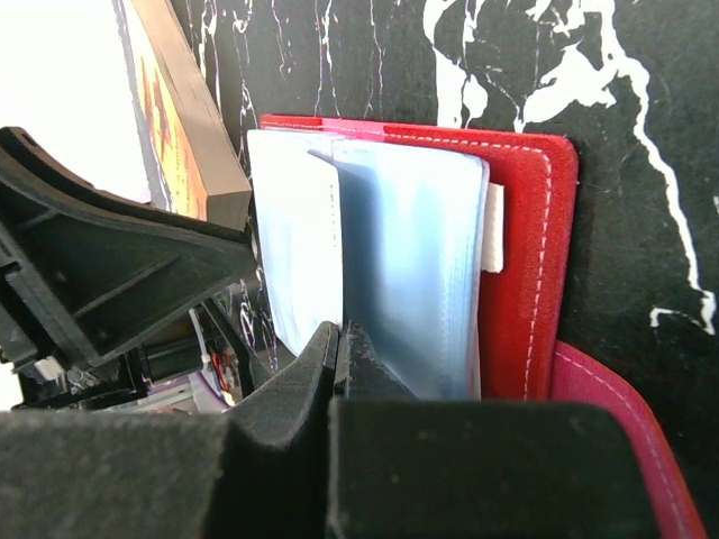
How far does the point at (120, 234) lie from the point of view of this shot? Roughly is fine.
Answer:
Relative to the camera, the point at (120, 234) sits at a depth of 20cm.
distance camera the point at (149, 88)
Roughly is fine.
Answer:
The camera is separated from the point at (149, 88) by 34cm.
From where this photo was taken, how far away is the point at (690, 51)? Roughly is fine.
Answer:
In this image, the depth of the point at (690, 51) is roughly 7cm.
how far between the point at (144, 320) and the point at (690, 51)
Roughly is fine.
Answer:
Measured in 3D, the distance from the point at (144, 320) to the point at (690, 51) is 21cm.
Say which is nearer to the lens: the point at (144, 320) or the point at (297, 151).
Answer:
Checking the point at (144, 320) against the point at (297, 151), the one with less depth is the point at (297, 151).
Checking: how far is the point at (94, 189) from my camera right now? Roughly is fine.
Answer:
The camera is separated from the point at (94, 189) by 23cm.
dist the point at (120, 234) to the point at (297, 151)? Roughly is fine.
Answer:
The 3D distance between the point at (120, 234) and the point at (297, 151) comes to 9cm.
